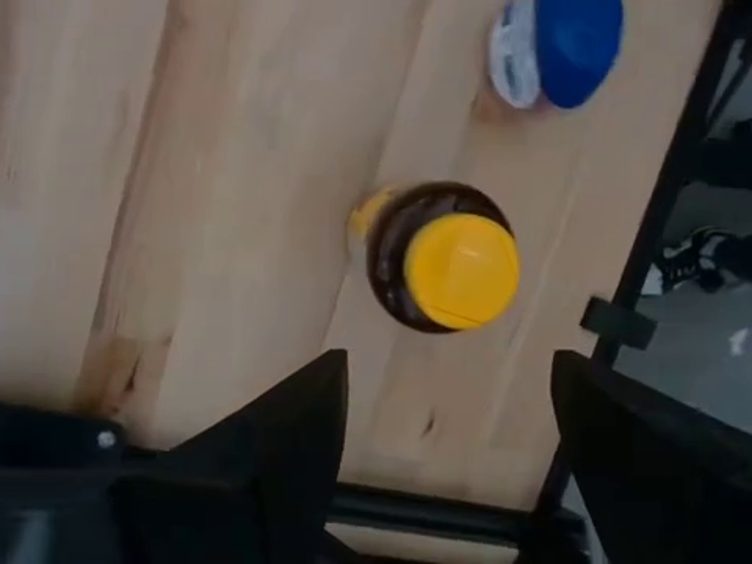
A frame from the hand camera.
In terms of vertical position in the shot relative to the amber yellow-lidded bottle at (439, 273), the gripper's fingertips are further down.
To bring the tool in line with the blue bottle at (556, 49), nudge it right.
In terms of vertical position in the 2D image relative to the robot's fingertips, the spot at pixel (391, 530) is further down.
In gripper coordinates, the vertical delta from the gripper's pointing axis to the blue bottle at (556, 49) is 3.2 inches up.
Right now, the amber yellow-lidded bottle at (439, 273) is 3.8 inches from the gripper tips.
